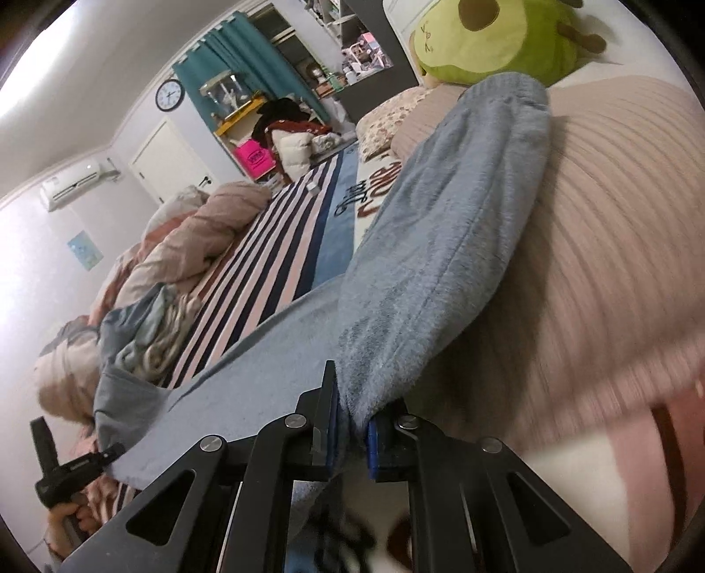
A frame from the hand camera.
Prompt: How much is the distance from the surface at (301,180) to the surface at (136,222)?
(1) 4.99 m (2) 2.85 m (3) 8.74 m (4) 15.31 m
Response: 2

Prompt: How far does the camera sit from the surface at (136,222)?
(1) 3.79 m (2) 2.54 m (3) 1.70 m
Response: 2

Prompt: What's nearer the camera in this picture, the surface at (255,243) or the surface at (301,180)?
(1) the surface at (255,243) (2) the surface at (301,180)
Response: 1

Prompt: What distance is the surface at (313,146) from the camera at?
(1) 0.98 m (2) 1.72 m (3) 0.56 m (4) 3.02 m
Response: 2

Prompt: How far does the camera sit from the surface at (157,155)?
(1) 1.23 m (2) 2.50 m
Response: 2

